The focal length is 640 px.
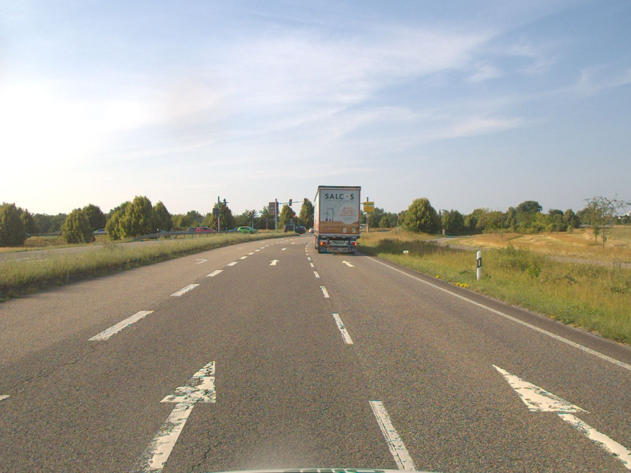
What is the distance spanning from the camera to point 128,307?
479 inches

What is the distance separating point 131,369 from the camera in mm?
6835

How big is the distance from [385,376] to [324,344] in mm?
1927

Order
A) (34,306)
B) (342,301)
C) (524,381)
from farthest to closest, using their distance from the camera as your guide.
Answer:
(342,301), (34,306), (524,381)

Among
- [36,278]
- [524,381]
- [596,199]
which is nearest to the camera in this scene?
[524,381]

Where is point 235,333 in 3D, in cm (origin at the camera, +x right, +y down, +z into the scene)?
(-117, 134, 923)

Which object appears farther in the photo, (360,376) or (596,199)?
(596,199)

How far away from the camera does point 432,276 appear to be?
70.5 ft

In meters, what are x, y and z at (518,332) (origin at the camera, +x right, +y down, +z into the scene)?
(3.10, 1.41, 9.86)

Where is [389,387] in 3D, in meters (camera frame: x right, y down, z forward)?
(0.72, 1.40, 6.22)

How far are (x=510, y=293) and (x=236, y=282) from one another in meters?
7.37

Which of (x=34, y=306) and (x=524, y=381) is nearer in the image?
(x=524, y=381)

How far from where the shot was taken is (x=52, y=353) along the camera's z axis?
300 inches

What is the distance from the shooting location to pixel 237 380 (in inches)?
256

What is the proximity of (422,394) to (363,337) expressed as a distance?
3.08 m

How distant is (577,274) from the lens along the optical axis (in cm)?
1989

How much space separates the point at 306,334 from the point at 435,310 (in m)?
4.05

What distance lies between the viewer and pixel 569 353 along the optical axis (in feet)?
26.9

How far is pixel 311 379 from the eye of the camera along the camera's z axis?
6495 mm

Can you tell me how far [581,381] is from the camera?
21.8 ft

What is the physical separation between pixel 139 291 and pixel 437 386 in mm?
10385

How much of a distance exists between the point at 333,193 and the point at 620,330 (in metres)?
29.6

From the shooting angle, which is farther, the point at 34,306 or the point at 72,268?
the point at 72,268
